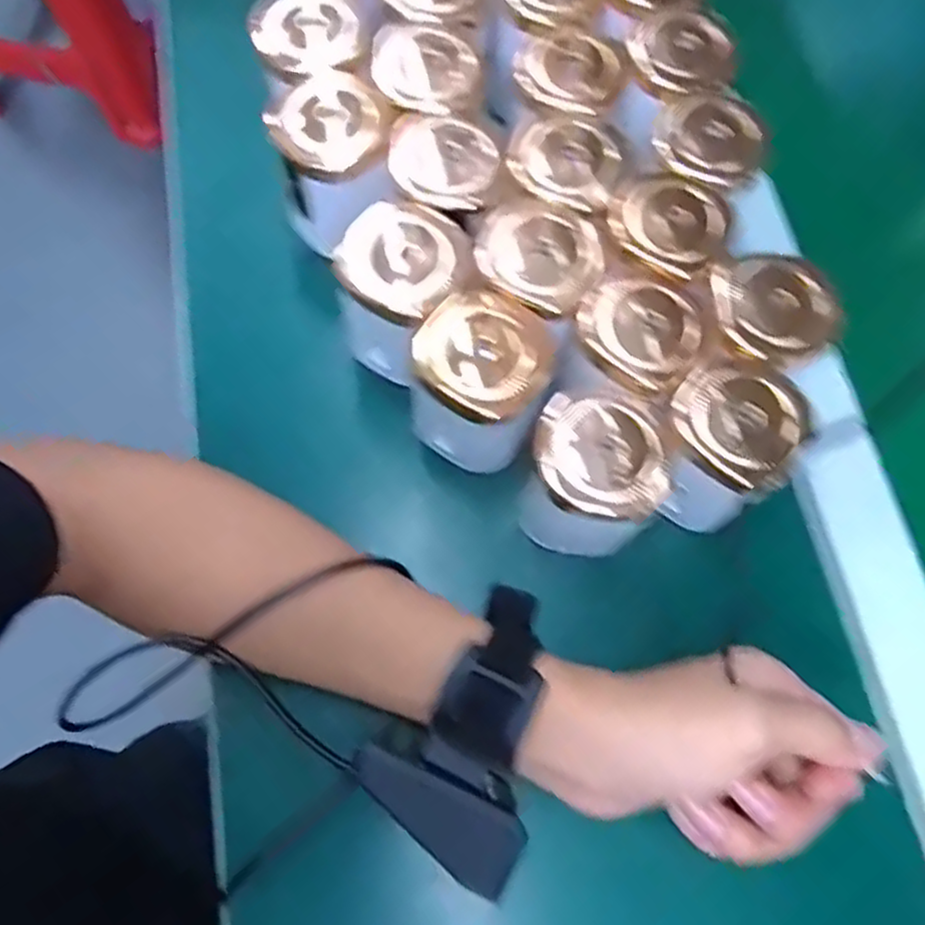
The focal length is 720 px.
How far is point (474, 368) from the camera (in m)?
0.310
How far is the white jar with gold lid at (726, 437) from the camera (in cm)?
32.4
